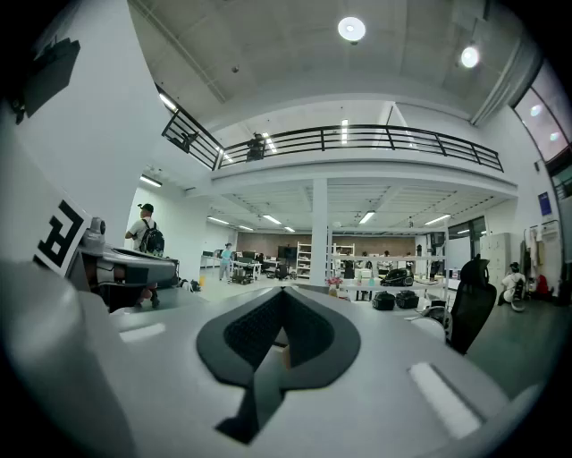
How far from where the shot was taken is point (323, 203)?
1.865 meters

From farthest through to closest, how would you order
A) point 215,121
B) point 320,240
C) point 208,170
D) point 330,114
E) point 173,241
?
point 330,114 → point 215,121 → point 173,241 → point 208,170 → point 320,240

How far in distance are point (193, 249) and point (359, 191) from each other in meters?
4.704

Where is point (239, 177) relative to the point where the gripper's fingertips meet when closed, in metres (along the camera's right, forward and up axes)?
(-0.870, 2.368, 0.986)

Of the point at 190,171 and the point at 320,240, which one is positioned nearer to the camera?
the point at 320,240

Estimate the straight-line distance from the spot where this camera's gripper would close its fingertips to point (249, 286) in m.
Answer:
4.977

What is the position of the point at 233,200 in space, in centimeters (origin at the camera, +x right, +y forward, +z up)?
(-141.4, 355.2, 67.8)

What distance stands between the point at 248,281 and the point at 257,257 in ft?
3.864

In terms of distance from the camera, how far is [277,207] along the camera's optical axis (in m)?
4.254

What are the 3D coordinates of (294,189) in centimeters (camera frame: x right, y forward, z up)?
(21.0, 292.6, 80.4)

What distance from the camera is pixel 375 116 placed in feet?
10.631

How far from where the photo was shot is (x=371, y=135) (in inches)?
79.31

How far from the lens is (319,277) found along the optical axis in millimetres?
1686

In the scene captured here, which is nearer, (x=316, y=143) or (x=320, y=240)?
(x=320, y=240)

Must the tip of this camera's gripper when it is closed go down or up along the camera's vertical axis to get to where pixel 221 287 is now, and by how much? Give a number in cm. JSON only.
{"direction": "down", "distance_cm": 195.2}

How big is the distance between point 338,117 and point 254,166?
4146mm

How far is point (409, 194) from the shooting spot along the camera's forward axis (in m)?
2.384

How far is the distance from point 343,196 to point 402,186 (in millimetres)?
1371

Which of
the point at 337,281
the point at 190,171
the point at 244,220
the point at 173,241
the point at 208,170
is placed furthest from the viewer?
the point at 244,220

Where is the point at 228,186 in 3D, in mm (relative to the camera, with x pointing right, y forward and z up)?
(-1136, 2533, 781)

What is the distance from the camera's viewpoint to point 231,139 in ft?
17.428

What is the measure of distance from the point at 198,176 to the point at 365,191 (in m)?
3.597

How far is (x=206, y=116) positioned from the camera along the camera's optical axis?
3480mm

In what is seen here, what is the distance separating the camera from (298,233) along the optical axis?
583.4cm

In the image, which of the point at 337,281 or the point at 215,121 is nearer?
the point at 337,281

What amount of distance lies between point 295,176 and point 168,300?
316.9cm

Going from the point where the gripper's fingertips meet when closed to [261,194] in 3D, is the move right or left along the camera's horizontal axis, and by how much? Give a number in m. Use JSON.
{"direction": "left", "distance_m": 0.594}
